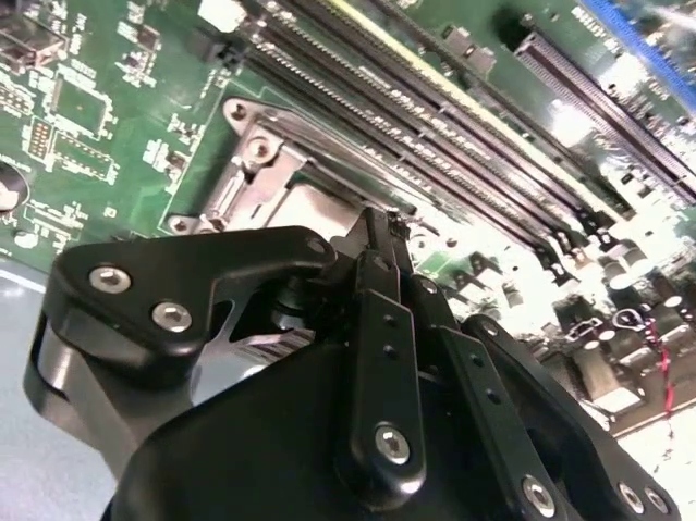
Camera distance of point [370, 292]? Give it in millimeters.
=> Close to 99 millimeters.
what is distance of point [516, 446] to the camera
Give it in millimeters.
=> Looks like 72 millimeters.
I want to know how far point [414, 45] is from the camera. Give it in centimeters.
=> It's roughly 12.7 centimeters from the lens.
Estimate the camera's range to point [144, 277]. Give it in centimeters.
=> Close to 7.6 centimeters.
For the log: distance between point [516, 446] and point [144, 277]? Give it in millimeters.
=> About 71 millimeters apart.
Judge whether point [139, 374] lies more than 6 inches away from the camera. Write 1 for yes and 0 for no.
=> 0
